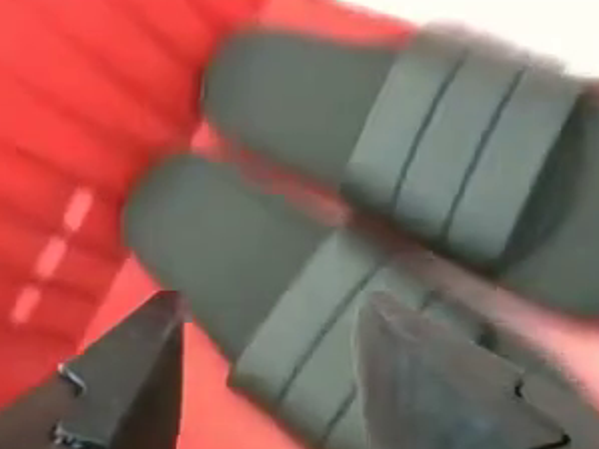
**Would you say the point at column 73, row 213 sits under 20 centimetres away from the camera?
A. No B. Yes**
A

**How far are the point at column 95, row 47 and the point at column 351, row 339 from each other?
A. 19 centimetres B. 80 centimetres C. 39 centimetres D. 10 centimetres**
A

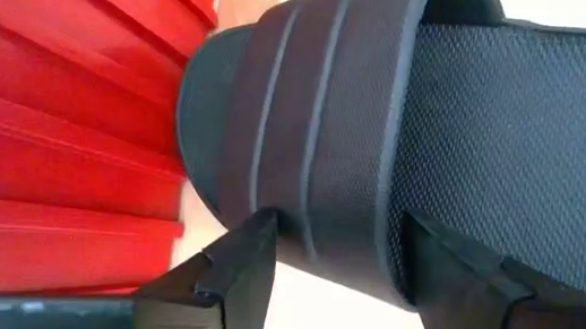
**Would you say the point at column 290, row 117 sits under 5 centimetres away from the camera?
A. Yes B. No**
B

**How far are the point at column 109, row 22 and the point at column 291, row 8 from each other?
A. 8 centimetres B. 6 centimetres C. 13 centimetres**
A

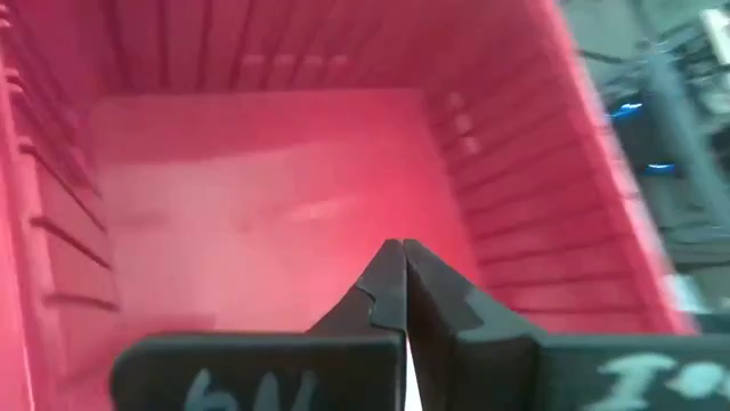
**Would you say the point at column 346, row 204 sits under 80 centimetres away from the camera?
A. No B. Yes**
B

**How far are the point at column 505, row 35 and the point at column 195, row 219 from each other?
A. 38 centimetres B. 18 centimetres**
A

